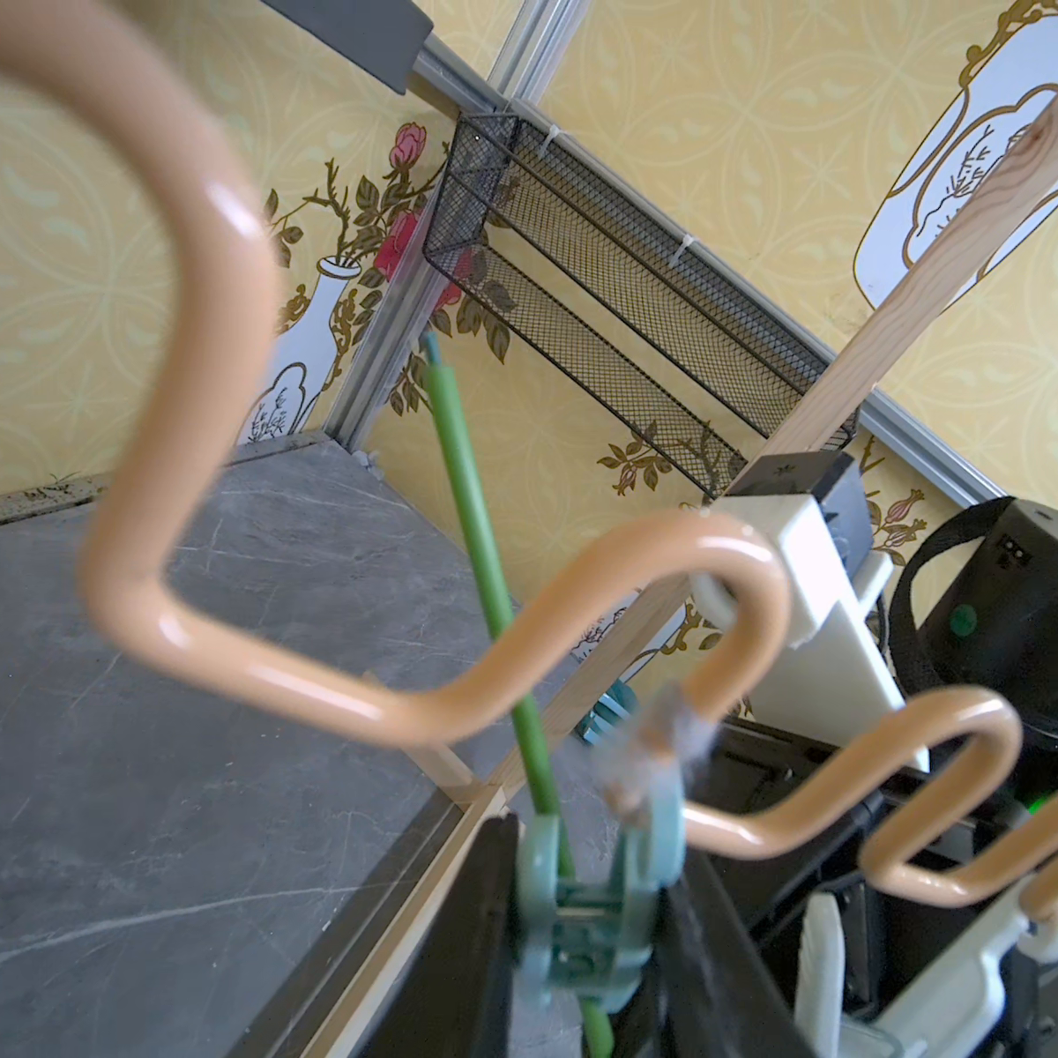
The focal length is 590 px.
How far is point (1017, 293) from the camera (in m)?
0.549
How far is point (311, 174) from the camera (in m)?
0.496
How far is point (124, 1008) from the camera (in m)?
0.279
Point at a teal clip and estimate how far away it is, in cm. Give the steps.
Location: (560, 909)
Edges: (516, 890), (659, 890)
Size in the image = 659 − 516 = 143 px
Actual size ≈ 1.9 cm
Distance from the camera = focal length × actual size ÷ size in the image = 590 × 1.9 ÷ 143 = 7.8 cm
